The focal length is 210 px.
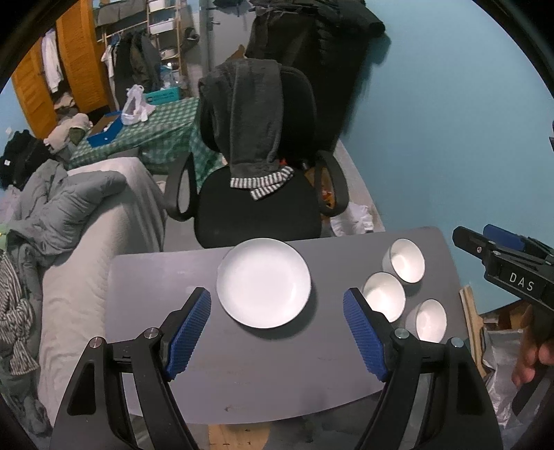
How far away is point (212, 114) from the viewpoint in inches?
25.74

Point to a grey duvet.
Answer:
(69, 215)

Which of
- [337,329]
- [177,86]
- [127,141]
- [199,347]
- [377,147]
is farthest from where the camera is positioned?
[177,86]

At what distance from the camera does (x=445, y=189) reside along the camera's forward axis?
0.500 m

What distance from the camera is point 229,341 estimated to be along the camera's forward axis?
0.362 metres

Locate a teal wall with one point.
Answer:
(450, 138)

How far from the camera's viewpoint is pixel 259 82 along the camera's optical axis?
0.603 meters

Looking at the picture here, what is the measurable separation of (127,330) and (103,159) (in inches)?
54.76

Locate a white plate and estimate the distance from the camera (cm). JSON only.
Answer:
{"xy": [264, 282], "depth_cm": 41.6}

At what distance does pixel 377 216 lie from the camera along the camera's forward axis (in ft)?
2.972

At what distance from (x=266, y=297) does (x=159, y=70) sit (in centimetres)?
195.3

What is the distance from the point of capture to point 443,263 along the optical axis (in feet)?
1.587

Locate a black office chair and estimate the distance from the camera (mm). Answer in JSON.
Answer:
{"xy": [254, 218], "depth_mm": 756}

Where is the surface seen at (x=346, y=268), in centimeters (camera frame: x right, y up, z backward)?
(15.7, -7.9, -45.6)

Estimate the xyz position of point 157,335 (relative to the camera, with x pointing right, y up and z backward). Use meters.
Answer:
(-0.048, -0.042, -0.069)

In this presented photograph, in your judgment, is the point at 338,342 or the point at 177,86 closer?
the point at 338,342

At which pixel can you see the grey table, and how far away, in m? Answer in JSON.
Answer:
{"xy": [249, 363], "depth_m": 0.346}

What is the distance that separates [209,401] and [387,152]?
3.262ft

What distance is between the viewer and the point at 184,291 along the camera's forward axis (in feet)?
1.311

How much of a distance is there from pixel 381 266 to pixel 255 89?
27.05 inches

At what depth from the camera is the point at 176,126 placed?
1157 mm

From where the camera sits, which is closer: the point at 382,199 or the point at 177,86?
the point at 382,199
